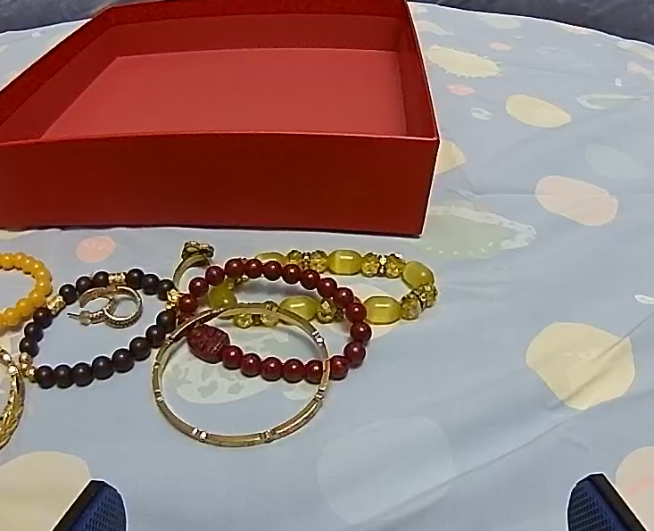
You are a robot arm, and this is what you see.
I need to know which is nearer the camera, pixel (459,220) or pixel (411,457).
Pixel (411,457), I think.
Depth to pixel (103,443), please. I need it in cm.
Somewhere near 16.8 centimeters.
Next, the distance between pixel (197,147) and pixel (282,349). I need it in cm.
Best guess: 9.1 centimeters.
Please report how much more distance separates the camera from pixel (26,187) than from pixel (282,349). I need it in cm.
About 3.8 centimeters.
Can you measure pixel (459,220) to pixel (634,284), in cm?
It's about 8.9 centimeters.
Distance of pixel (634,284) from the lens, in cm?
Somewhere near 22.7 centimeters.
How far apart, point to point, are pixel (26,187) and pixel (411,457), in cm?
It's about 21.2 centimeters.
